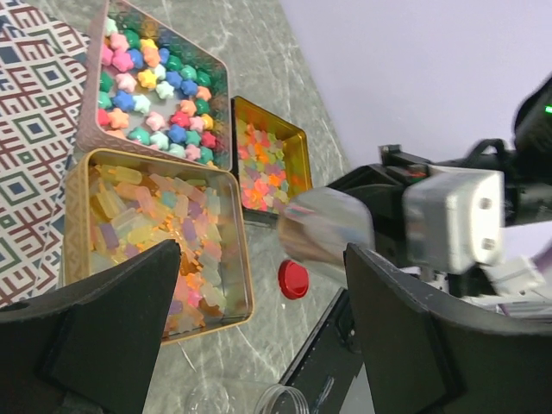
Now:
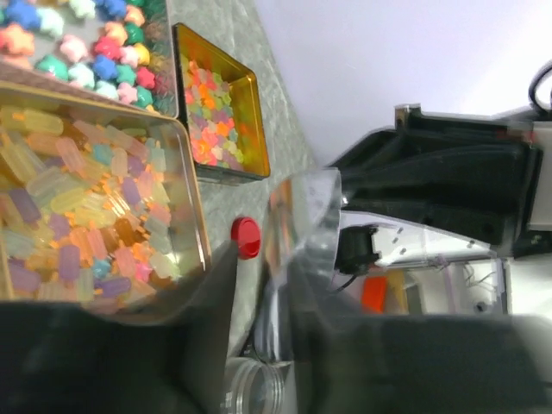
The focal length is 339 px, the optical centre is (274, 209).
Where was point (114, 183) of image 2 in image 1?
[176, 222]
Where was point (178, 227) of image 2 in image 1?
[227, 263]
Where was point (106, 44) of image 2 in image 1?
[180, 116]
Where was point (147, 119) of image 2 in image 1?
[206, 172]
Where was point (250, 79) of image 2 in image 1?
[301, 137]
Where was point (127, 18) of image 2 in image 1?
[197, 95]
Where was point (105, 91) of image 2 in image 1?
[176, 151]
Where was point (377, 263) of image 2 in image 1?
hidden
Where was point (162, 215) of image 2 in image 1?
[214, 251]
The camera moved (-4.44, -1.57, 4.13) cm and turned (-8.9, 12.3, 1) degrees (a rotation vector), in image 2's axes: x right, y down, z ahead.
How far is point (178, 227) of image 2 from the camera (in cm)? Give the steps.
Match in image 1: (227, 263)
Lens distortion: small
Without the rotation = (227, 263) rotated by (8.9, -12.3, -1) degrees = (151, 213)
Shift in x = 151 - 178 = -27 px
Pixels from centre = 151 - 274 = -123 px
Depth = (focal length * move right - pixels from centre * move ahead) / shift = (339 * (-4.44) - (-123) * 4.13) / (-27) = (-1505.16 - (-507.99)) / (-27) = -997.17 / (-27) = 36.9 cm
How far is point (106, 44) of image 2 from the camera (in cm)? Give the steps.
Match in image 1: (180, 116)
Lens distortion: small
Without the rotation = (180, 116) rotated by (8.9, -12.3, -1) degrees = (84, 47)
Shift in x = 84 - 106 = -22 px
Pixels from centre = 84 - 274 = -190 px
Depth = (focal length * move right - pixels from centre * move ahead) / shift = (339 * (-4.44) - (-190) * 4.13) / (-22) = (-1505.16 - (-784.7)) / (-22) = -720.46 / (-22) = 32.7 cm
